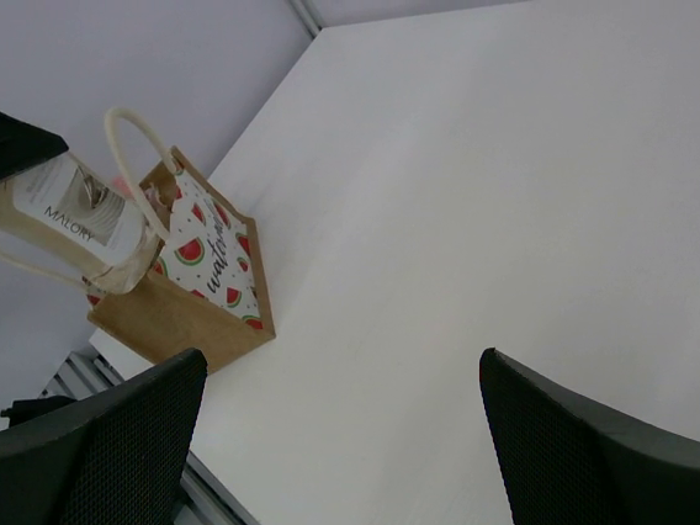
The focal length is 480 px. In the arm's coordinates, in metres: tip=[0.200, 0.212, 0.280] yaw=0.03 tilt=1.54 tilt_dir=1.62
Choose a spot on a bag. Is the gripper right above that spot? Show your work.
Bag: at (200, 298)
Where the gripper would land: (542, 519)
Gap right in the image: about -0.263 m
Gap up in the image: about 0.218 m
Image right, in the arm's axes = (cos(yaw), sin(yaw)) = (cos(0.03), sin(0.03)) = (1.000, 0.030)
Image up, in the arm's axes = (-sin(yaw), cos(yaw)) = (-0.030, 1.000)
Move = gap right * image right + gap up * image up = -0.263 * (1.000, 0.030) + 0.218 * (-0.030, 1.000) = (-0.270, 0.210) m
New position = tip + move = (0.200, 0.212) + (-0.270, 0.210) = (-0.070, 0.422) m
Distance to move = sqrt((-0.270)^2 + 0.210^2) = 0.342 m
Lined up (within 0.02 m)? 0.342 >= 0.02, so no
